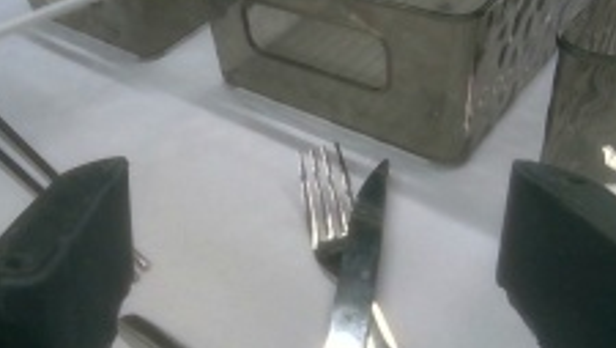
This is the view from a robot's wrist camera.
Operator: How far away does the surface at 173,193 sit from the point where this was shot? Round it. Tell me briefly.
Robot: Looks like 28 centimeters.
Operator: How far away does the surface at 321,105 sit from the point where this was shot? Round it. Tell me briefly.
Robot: Looks like 30 centimeters.
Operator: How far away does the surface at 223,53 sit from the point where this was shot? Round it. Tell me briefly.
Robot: Looks like 33 centimeters.
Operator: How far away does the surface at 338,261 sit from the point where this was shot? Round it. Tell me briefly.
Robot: Looks like 24 centimeters.
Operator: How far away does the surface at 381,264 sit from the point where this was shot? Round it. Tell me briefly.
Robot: Looks like 24 centimeters.
